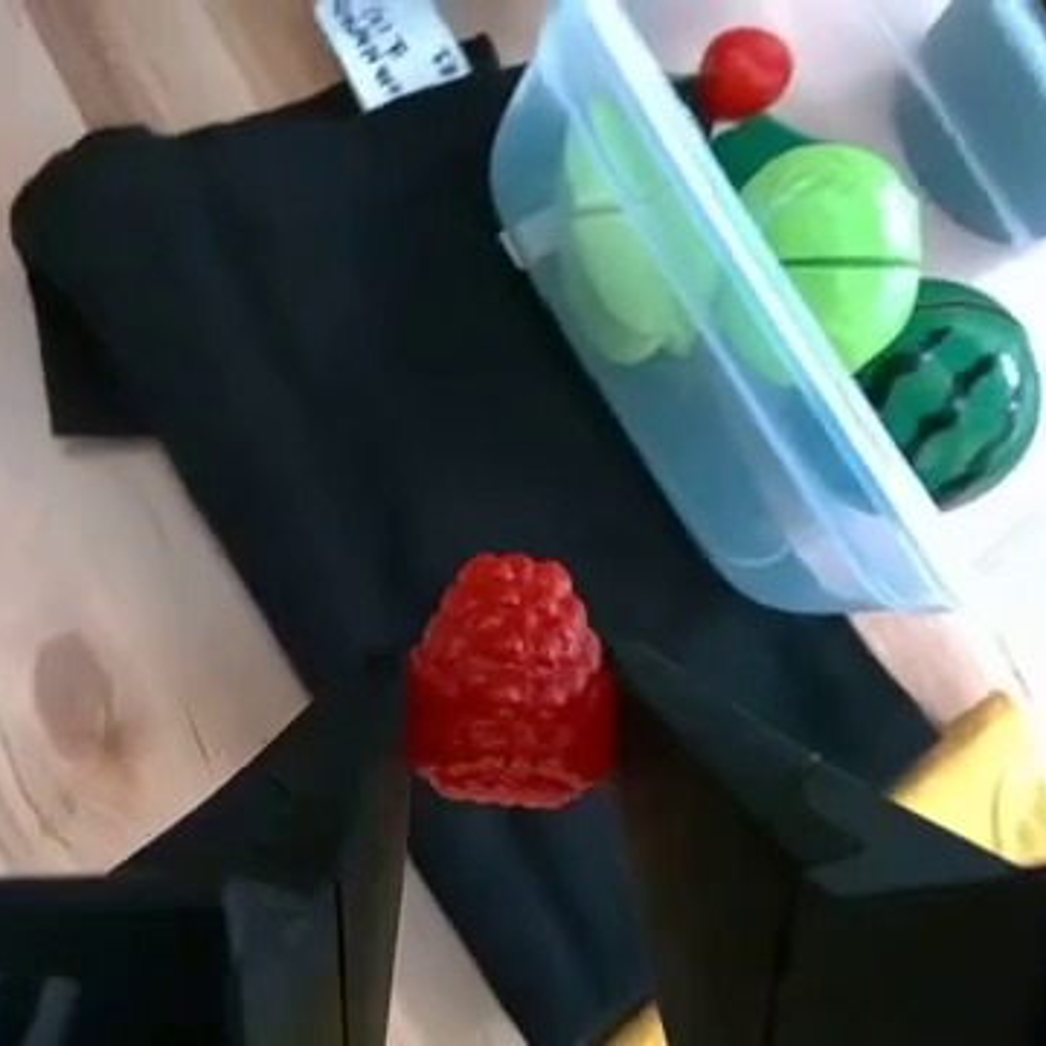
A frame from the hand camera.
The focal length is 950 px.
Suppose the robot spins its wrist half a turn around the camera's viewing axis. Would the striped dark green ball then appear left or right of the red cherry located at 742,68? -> left
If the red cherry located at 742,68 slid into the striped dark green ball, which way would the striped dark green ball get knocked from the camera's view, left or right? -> right
